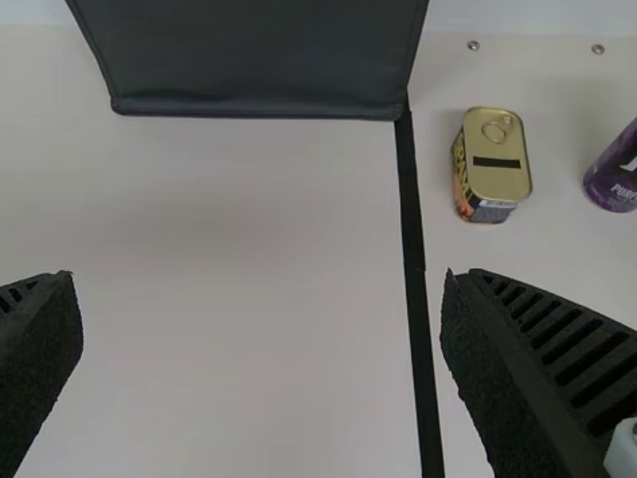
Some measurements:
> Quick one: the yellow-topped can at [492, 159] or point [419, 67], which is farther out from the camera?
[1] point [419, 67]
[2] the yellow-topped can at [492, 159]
1
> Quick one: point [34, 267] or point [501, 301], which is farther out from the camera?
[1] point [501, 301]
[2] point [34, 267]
2
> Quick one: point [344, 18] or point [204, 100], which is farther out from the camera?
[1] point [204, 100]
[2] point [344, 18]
1
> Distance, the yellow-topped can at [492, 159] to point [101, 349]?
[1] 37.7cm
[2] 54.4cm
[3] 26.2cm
1
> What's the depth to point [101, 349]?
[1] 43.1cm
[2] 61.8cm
1
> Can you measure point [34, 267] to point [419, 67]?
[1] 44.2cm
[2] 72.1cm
1
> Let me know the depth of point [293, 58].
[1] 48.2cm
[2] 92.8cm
1
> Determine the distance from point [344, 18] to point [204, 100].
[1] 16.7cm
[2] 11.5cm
1
